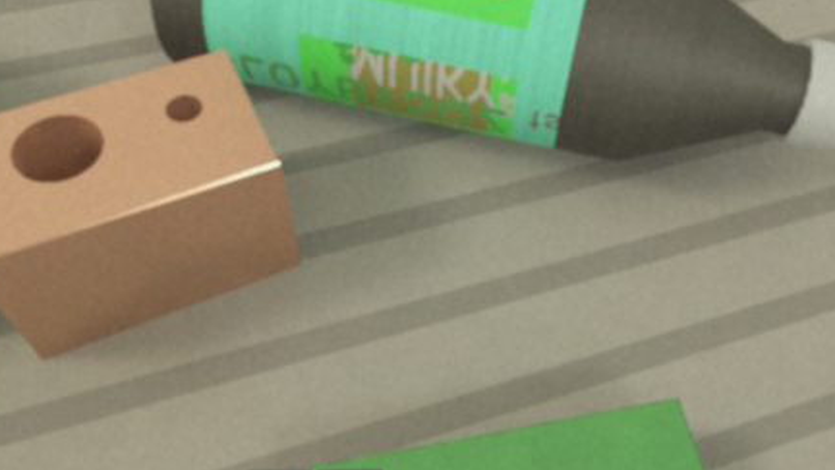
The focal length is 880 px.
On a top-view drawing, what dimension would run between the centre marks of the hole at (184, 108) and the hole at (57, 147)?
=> 1.2 inches
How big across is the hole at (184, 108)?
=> 0.3 inches
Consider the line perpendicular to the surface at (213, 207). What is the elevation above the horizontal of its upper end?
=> 0°
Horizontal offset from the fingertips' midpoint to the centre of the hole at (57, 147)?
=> 4.5 inches
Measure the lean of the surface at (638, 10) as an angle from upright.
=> 66°
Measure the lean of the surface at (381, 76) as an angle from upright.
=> 5°
